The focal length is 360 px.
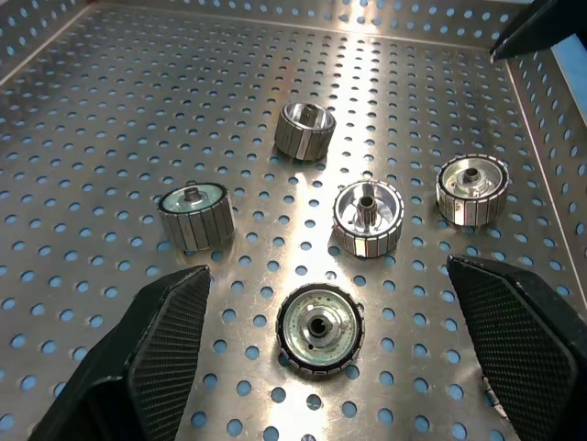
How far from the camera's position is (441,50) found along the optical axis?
32.3cm

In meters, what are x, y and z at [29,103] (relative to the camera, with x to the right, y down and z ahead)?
(-0.198, -0.093, 0.271)

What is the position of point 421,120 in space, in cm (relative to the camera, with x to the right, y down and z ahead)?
(9.7, -7.7, 26.6)

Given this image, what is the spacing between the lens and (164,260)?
19.4 centimetres

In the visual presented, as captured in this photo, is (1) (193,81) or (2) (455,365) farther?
(1) (193,81)

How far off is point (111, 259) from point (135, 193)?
0.159 ft

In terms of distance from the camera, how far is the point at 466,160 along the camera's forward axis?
206mm

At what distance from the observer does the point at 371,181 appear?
0.193 meters

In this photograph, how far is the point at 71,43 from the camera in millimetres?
320

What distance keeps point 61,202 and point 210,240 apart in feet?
0.344

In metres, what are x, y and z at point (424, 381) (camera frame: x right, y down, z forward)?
(0.060, 0.070, 0.160)

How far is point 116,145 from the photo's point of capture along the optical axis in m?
0.246

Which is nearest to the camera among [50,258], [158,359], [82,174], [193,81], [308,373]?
[158,359]

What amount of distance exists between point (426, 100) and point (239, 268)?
0.200 meters

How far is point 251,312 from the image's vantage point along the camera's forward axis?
0.178m

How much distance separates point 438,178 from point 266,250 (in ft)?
0.355

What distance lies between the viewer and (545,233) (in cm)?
20.9

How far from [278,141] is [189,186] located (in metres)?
0.071

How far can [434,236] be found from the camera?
20.6 cm

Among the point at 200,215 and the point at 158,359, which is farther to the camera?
the point at 200,215

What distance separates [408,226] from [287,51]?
0.201 m

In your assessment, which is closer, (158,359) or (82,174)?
(158,359)

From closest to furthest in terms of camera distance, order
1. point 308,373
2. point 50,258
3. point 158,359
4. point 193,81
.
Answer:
point 158,359
point 308,373
point 50,258
point 193,81
